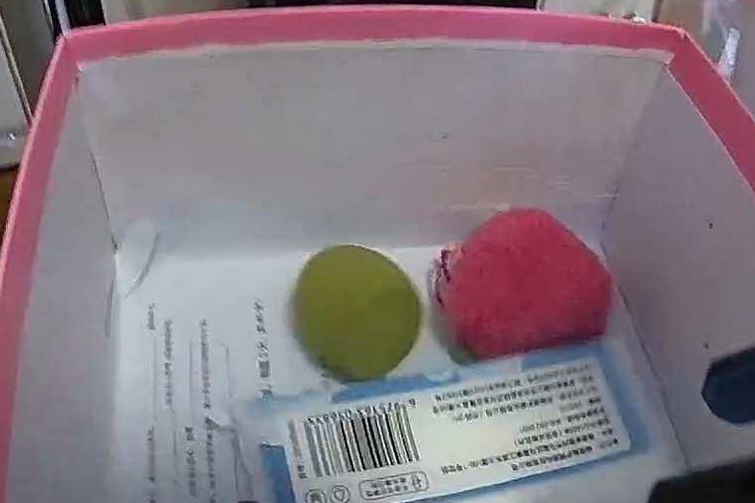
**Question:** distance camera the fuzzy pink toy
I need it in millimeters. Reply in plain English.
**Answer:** It's 245 millimeters away.

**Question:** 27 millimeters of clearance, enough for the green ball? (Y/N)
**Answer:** N

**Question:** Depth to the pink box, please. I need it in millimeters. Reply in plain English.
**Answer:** It's 141 millimeters away.

